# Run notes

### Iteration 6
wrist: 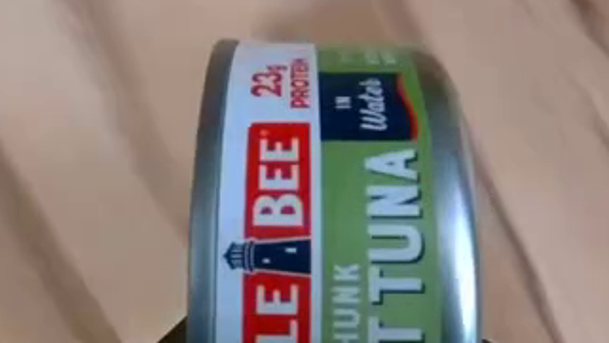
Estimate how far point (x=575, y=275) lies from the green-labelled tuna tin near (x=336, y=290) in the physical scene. 5.6 inches
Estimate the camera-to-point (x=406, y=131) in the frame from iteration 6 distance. 3.1 inches
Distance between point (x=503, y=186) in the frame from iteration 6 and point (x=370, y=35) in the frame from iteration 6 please 2.3 inches

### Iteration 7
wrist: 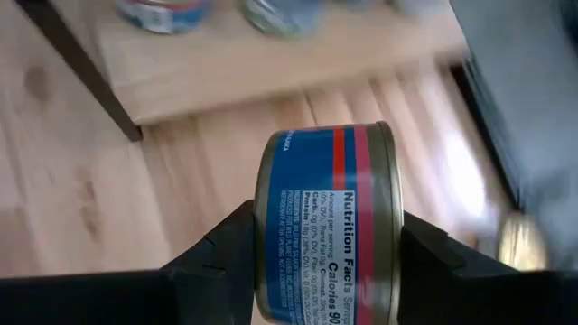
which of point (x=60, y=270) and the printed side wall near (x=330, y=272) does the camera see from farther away Point (x=60, y=270)
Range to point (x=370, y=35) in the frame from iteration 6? 6.8 inches
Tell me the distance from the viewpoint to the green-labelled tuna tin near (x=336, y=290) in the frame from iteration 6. 2.7 inches
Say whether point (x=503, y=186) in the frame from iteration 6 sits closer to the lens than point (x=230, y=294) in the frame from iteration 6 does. Nope
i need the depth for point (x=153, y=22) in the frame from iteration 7 9.7 inches
